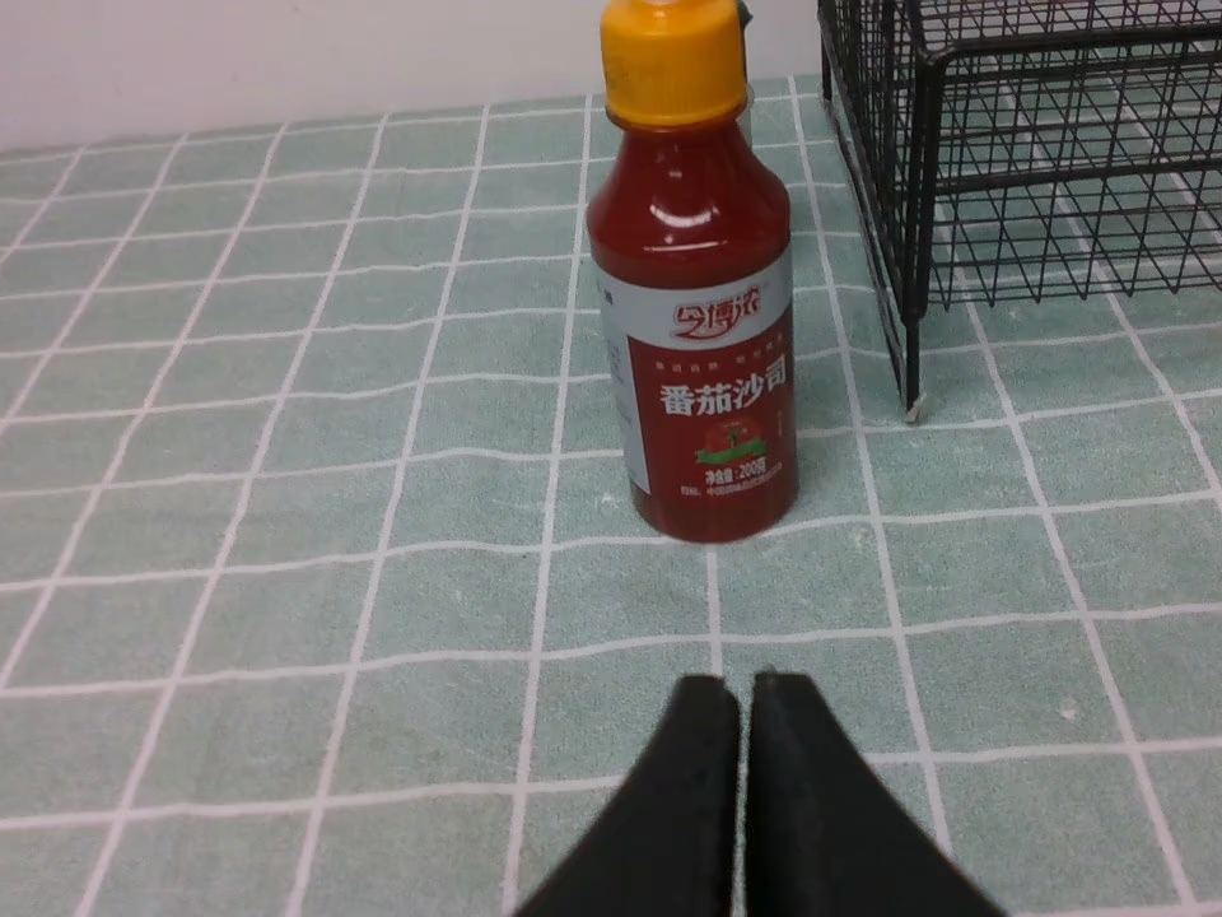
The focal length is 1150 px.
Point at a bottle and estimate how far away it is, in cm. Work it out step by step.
Pixel: (693, 205)
Edges: (600, 273), (791, 267)
Size in pixels = √((791 − 600)² + (273 − 267)²) = 191 px
True size ≈ 4.6 cm
Depth = focal length × true size ÷ size in pixels = 1150 × 4.6 ÷ 191 = 27.7 cm
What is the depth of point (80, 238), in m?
0.464
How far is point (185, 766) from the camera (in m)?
0.276
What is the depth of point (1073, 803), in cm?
25.6
